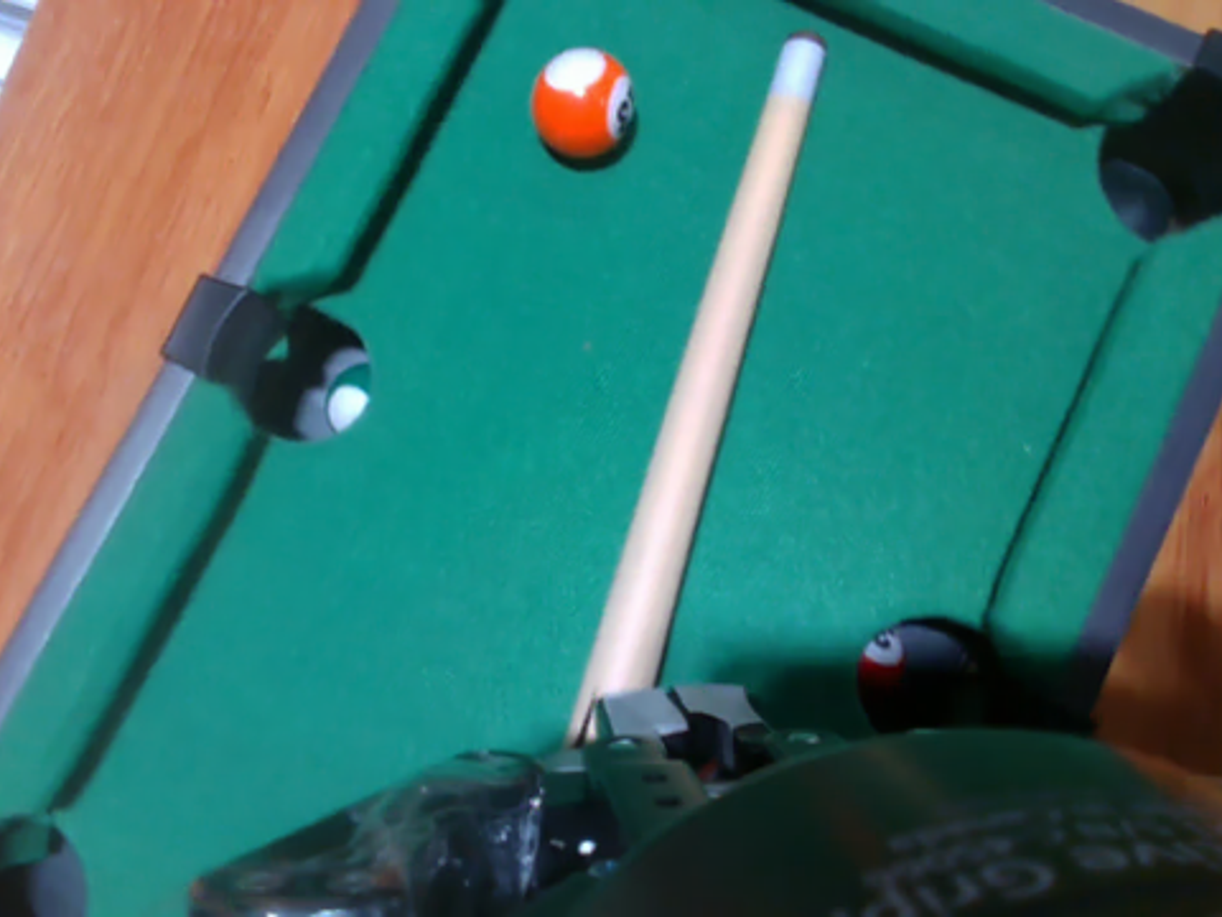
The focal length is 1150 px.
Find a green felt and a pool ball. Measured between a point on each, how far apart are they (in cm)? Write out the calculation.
Green felt: at (332, 620), depth ≈ 28.7 cm
Pool ball: at (586, 87), depth ≈ 28.0 cm
Offset in the image plane ≈ 14.4 cm
Depth offset = 28.7 - 28.0 = 0.7 cm
Distance = sqrt(offset in the image plane^2 + depth offset^2) = sqrt(14.4^2 + 0.7^2) = 14.4 cm
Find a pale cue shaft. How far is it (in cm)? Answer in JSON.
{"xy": [630, 645], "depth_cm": 26.1}
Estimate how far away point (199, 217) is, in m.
0.36
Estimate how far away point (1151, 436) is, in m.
0.27
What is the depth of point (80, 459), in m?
0.35
